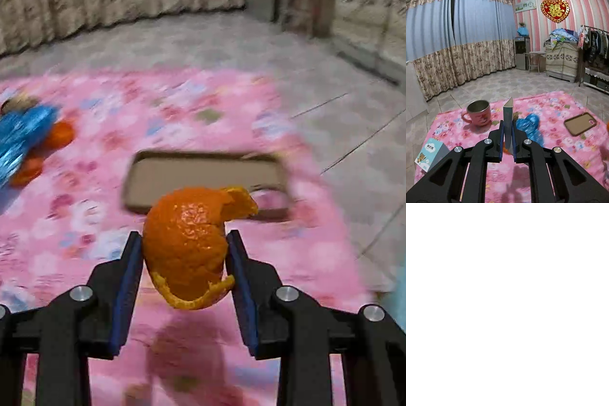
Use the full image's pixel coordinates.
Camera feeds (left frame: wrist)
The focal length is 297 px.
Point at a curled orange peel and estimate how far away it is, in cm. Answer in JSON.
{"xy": [188, 239], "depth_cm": 10.2}
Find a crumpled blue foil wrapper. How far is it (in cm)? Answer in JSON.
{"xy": [13, 148], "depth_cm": 26.8}
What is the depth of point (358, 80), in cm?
157.5
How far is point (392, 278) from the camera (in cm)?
63.3
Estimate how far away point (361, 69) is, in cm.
172.8
